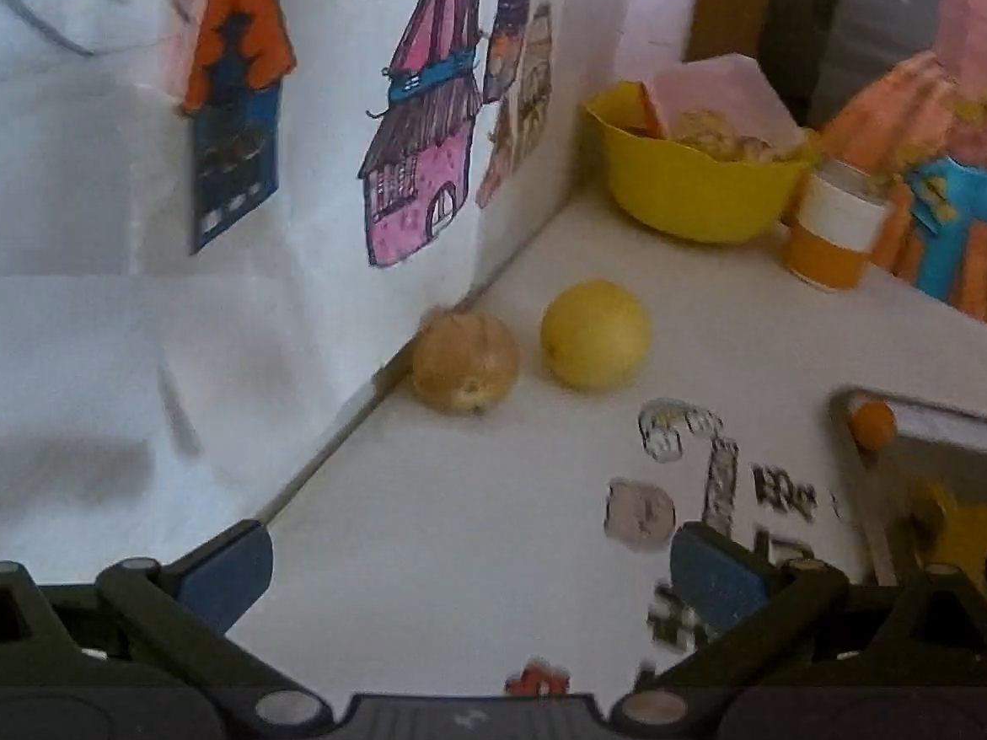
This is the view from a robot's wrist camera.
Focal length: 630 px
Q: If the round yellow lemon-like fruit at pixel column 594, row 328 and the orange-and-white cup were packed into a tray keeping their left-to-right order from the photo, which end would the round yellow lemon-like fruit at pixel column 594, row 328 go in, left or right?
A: left
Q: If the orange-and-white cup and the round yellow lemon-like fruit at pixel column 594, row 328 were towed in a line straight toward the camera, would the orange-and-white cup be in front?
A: no
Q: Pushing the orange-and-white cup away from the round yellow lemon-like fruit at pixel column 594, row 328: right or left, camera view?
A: right
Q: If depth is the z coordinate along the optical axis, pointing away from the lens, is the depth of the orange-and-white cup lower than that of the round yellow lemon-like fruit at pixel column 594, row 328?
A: no
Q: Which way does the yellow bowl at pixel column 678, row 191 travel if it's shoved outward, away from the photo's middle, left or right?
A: right
